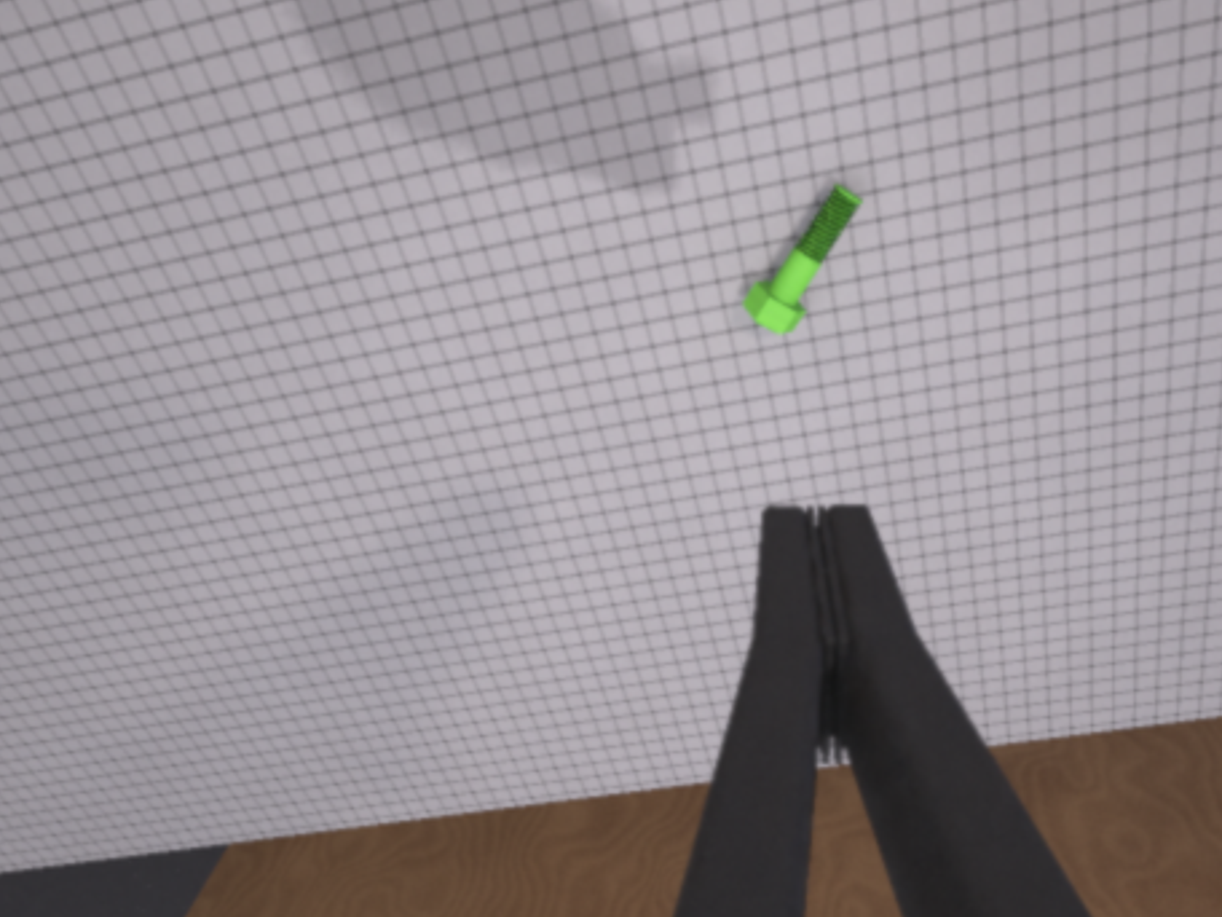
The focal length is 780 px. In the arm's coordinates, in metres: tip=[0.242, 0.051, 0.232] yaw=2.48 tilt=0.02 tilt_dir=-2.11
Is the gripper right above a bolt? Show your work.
Bolt: pixel (799, 266)
Spot straight below the gripper: (769, 245)
Offset right in the picture ≈ 0.009 m
Offset up in the picture ≈ -0.004 m
Picture right, in the arm's axes = (cos(yaw), sin(yaw)) = (cos(2.48), sin(2.48)) = (-0.789, 0.614)
Picture up, in the arm's axes = (-sin(yaw), cos(yaw)) = (-0.614, -0.789)
Move = offset right × picture right + offset up × picture up = 0.009 × (-0.789, 0.614) + (-0.004) × (-0.614, -0.789) = (-0.005, 0.009) m
Target = tip + move = (0.242, 0.051) + (-0.005, 0.009) = (0.237, 0.060) m
Distance to move = √((-0.005)² + 0.009²) = 0.010 m
Lined up (within 0.02 m)? 0.010 < 0.02, so yes
